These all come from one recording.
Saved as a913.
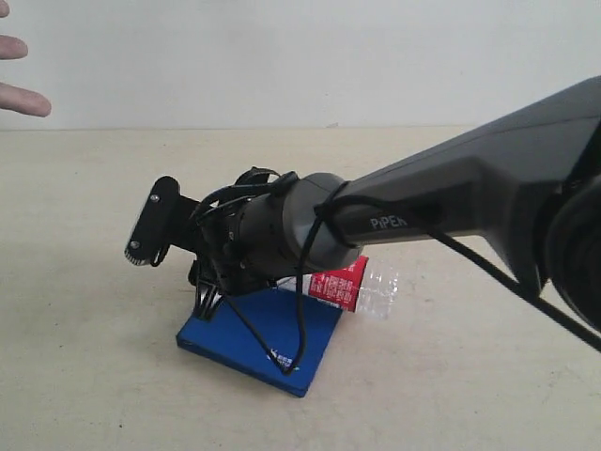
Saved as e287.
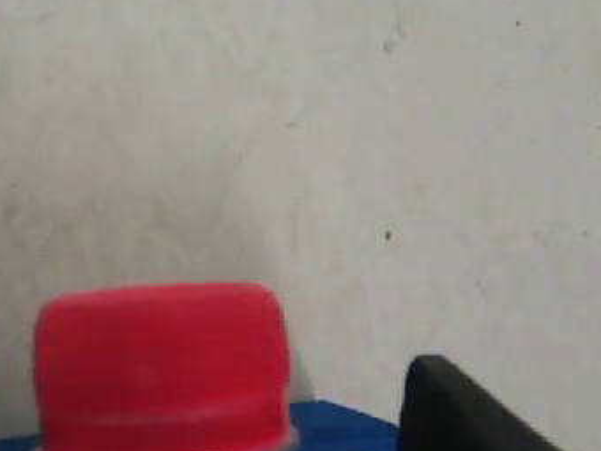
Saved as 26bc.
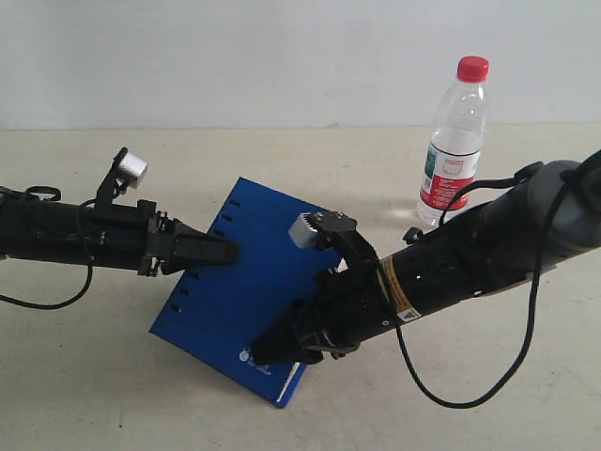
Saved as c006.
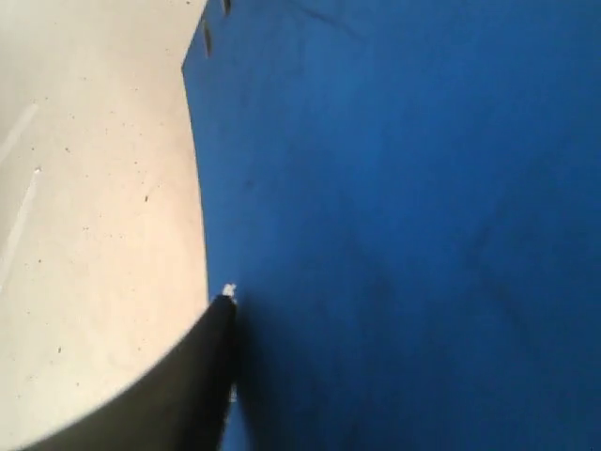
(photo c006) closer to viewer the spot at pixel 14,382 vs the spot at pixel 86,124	The spot at pixel 14,382
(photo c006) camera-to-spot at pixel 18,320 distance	29.0 cm
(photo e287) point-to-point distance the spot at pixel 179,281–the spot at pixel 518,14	16.0 cm
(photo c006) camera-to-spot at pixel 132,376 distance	21.2 cm
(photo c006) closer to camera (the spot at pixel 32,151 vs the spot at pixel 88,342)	The spot at pixel 88,342
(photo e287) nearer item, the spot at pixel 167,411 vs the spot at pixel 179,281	The spot at pixel 167,411
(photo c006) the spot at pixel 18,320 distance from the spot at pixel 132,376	12.6 cm
